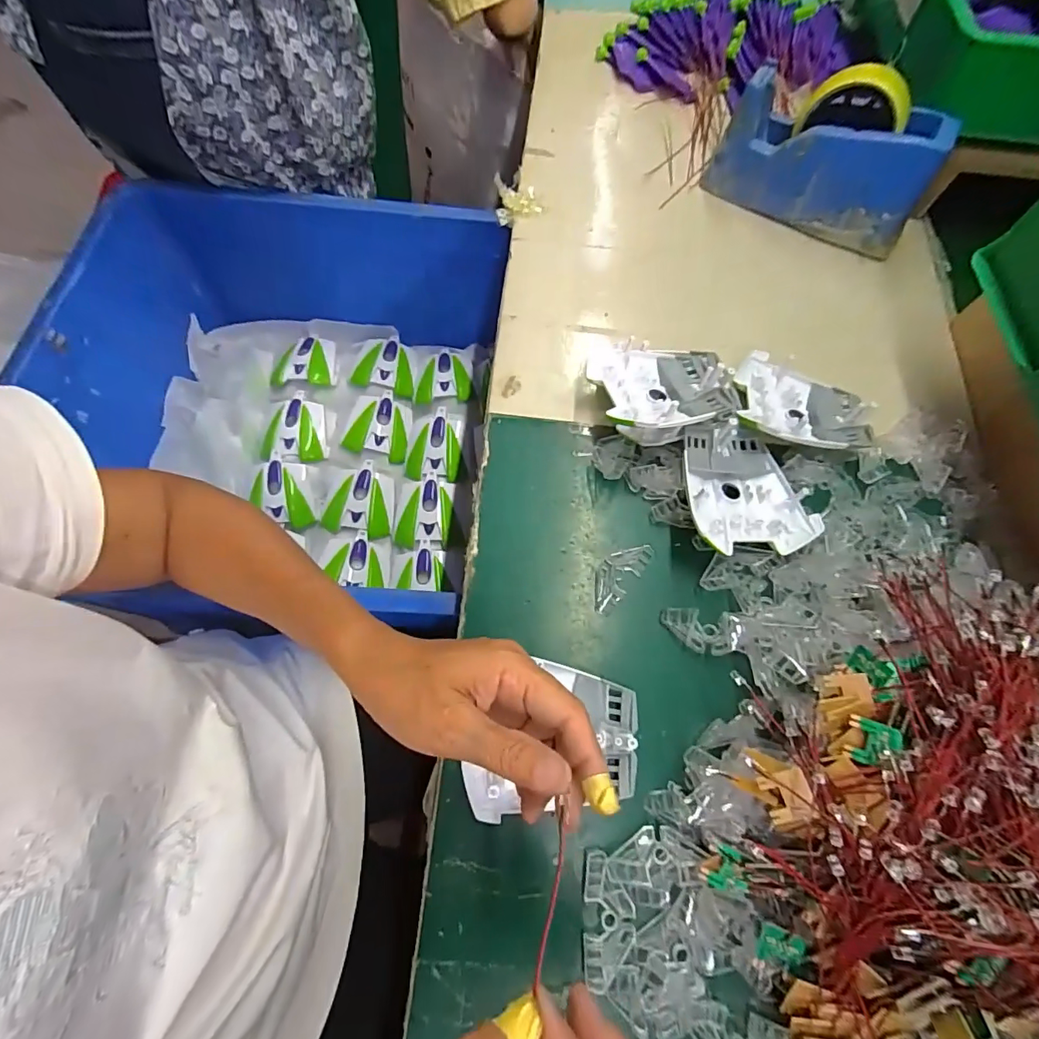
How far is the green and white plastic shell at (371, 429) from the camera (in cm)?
70.9
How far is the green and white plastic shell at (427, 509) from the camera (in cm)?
65.8
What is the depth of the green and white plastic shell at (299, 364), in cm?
72.5
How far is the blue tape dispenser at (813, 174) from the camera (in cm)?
47.0
